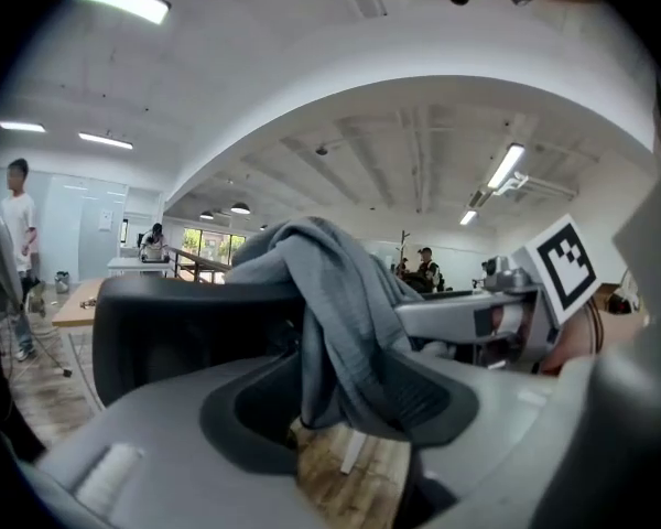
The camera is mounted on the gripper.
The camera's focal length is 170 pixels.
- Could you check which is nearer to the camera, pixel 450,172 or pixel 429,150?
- Pixel 429,150
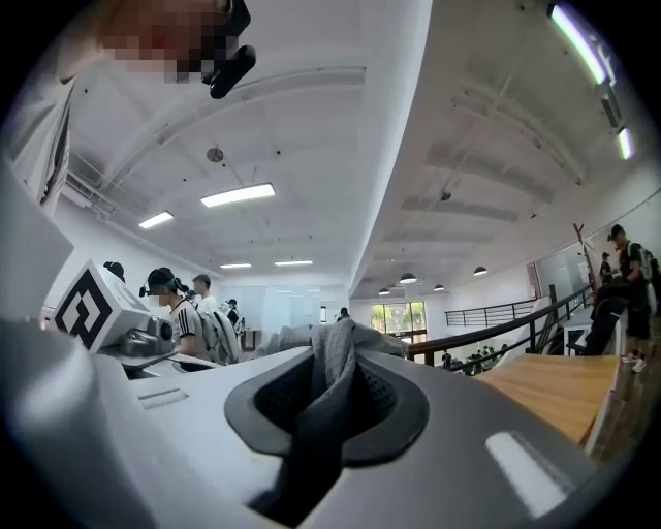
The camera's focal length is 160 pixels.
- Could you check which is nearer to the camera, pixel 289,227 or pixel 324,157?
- Pixel 324,157
